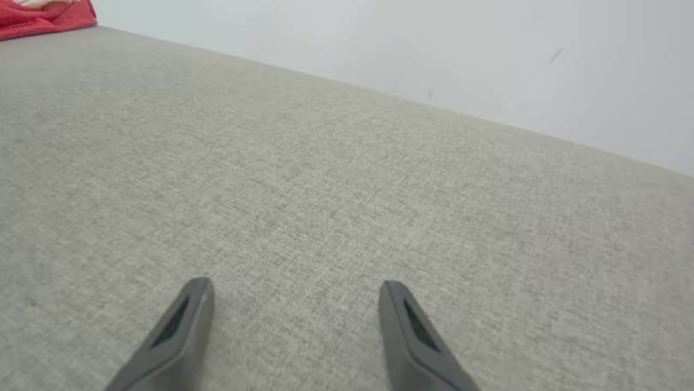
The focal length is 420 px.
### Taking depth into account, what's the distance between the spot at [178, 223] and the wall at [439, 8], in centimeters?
45.2cm

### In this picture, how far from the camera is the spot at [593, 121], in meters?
0.482m

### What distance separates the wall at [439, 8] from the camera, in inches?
19.4in

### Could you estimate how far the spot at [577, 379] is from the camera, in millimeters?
101mm

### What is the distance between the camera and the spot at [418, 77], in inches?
21.2in

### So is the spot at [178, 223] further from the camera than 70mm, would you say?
yes

